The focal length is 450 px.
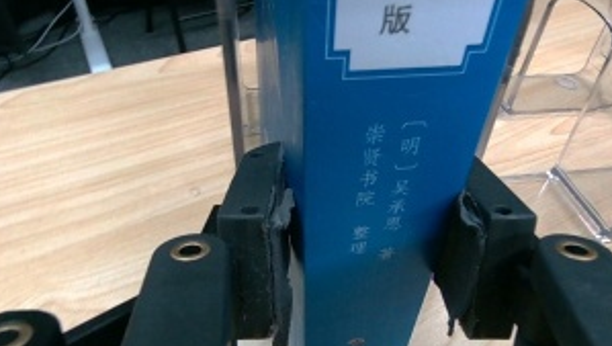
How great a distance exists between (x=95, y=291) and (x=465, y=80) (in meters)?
0.161

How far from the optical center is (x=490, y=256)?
0.076 metres

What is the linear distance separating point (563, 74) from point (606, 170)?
104mm

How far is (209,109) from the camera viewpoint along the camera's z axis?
26.7cm

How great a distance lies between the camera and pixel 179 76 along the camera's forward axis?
0.293 meters

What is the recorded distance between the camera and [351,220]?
0.082 metres

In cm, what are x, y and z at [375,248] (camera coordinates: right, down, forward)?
(1.4, 1.5, 8.7)

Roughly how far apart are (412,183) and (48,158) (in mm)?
215

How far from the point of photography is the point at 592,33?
36.4 cm

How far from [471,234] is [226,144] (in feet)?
0.599

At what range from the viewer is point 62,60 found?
5.037 ft

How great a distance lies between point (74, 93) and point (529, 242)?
10.87 inches

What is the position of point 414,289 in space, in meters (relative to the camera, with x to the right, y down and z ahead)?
(0.024, 0.026, 0.096)

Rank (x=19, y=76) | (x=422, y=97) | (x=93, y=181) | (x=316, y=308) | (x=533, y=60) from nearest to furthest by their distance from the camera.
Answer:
(x=422, y=97)
(x=316, y=308)
(x=93, y=181)
(x=533, y=60)
(x=19, y=76)

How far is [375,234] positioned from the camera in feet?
0.278

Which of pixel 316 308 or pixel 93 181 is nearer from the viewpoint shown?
pixel 316 308

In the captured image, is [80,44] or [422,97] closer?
[422,97]

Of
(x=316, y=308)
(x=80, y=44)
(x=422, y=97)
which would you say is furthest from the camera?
(x=80, y=44)

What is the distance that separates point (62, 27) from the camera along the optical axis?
5.519ft

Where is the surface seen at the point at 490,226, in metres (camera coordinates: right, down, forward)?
(0.032, 0.009, 0.075)

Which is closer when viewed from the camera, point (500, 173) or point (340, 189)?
point (340, 189)

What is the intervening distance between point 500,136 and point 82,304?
0.226m

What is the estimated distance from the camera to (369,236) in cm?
8.5
